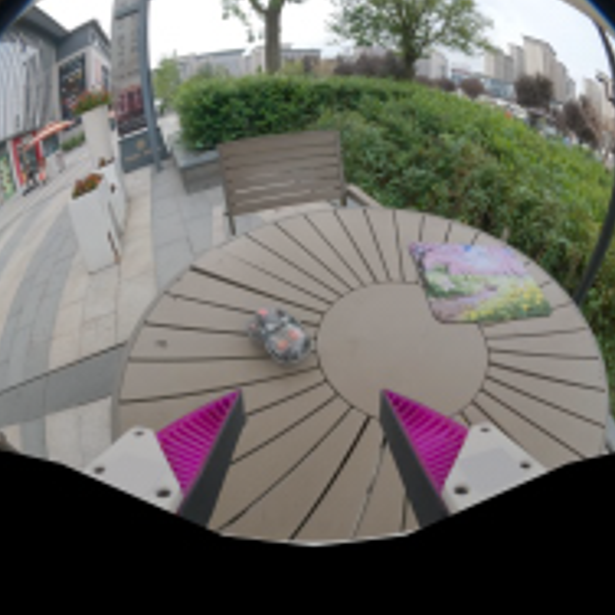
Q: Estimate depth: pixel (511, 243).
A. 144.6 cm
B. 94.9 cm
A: A
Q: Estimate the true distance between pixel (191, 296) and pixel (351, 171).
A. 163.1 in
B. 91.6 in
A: B
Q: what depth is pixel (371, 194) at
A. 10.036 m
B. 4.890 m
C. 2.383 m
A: C
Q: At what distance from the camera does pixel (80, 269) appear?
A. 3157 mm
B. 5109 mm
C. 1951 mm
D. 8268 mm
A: C
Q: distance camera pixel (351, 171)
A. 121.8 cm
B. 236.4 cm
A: B
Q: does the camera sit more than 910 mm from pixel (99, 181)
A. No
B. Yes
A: B
